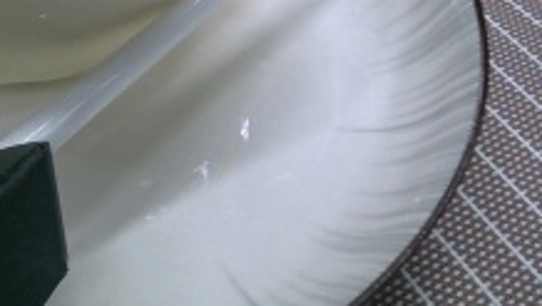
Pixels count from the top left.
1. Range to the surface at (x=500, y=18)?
Approximately 0.165 meters.
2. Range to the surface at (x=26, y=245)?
Approximately 0.077 meters.
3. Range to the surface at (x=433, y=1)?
Approximately 0.132 meters.
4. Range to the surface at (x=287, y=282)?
Approximately 0.102 meters.
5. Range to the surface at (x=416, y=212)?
Approximately 0.095 meters.
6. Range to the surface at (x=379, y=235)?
Approximately 0.098 meters.
